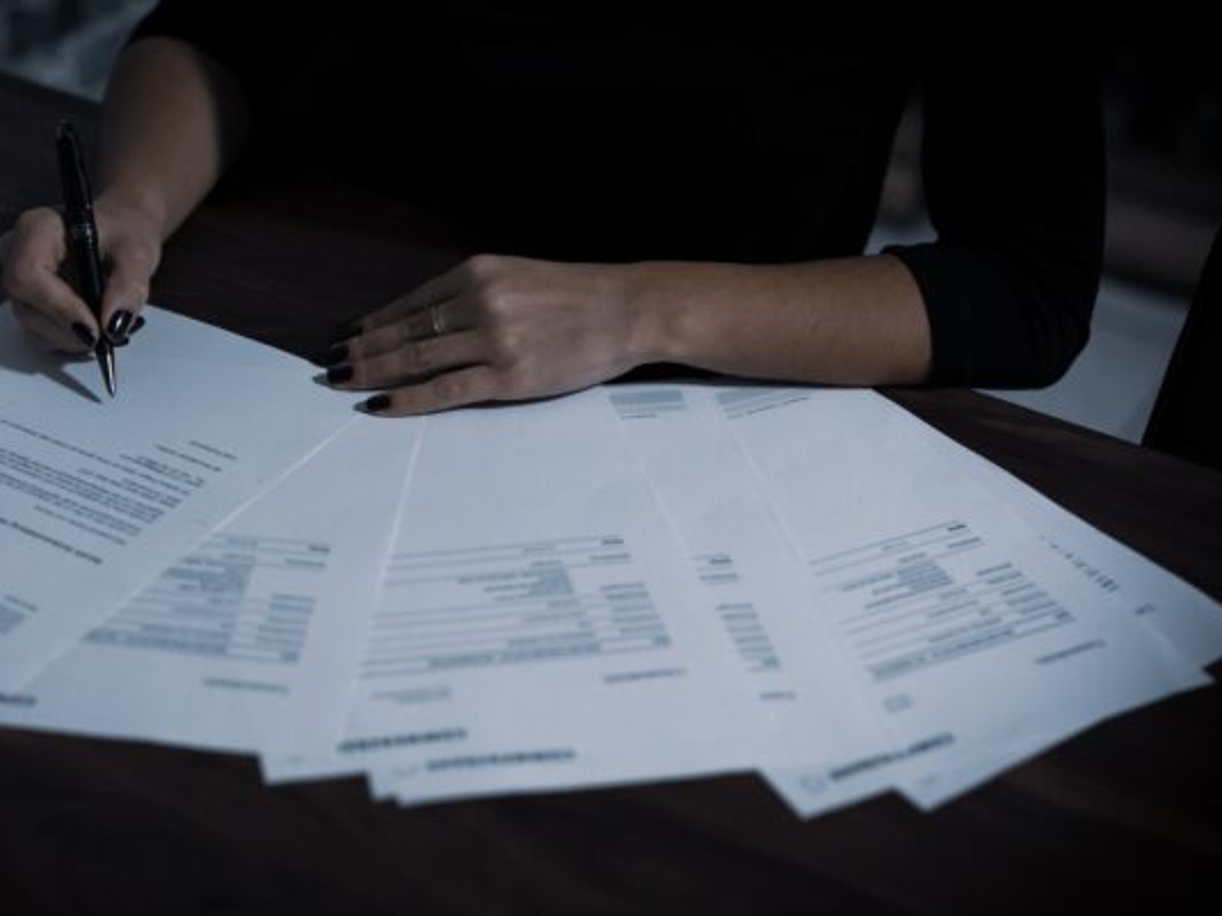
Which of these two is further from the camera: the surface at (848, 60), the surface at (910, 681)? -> the surface at (848, 60)
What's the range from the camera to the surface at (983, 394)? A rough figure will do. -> 855 millimetres
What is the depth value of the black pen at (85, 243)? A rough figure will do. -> 827 millimetres
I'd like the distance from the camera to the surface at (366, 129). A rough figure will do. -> 1133 millimetres
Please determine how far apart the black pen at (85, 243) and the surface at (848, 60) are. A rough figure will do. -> 452 millimetres
